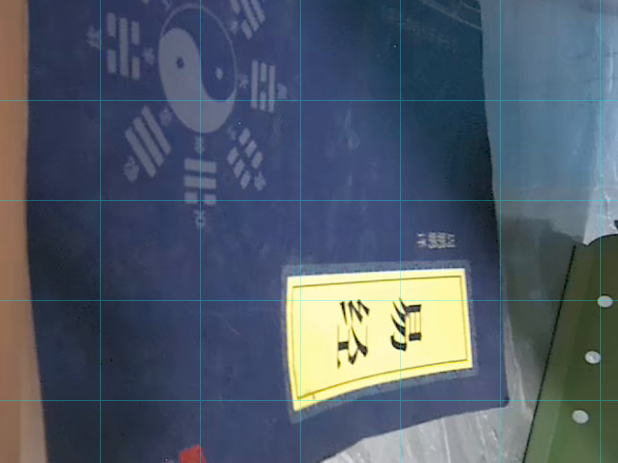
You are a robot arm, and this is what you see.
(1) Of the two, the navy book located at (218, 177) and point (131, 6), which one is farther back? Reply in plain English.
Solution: My answer is the navy book located at (218, 177).
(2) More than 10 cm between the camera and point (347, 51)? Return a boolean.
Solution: true
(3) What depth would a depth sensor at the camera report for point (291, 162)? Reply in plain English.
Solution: 16.0 cm.
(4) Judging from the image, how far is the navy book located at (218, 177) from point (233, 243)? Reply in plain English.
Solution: 1.4 cm
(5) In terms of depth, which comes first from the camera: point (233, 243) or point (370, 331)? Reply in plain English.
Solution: It looks like point (233, 243) is nearer.
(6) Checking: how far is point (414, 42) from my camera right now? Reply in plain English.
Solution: It's roughly 21.4 cm from the lens.
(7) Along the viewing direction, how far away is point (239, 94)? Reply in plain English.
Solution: Approximately 14.4 cm.
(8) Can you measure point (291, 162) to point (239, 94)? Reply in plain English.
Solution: ~2.4 cm
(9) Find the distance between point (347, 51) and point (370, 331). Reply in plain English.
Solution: Around 7.4 cm, point to point.
